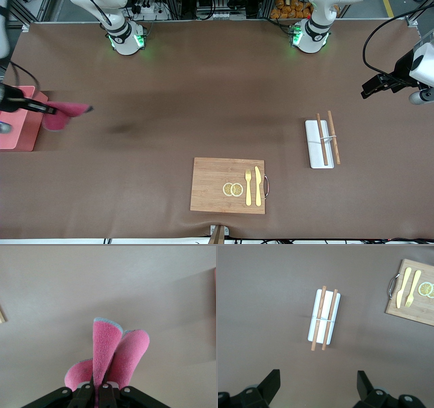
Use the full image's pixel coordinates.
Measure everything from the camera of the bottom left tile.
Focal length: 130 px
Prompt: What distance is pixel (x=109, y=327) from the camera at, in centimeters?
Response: approximately 16.3 centimeters

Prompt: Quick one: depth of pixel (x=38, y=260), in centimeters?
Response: approximately 46.7 centimeters

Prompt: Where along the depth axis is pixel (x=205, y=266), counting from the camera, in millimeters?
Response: approximately 412 millimeters

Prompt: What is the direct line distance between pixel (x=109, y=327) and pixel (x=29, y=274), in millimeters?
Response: approximately 483 millimeters

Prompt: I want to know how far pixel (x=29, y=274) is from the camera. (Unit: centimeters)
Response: approximately 48.6 centimeters

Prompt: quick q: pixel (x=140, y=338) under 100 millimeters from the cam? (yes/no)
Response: no

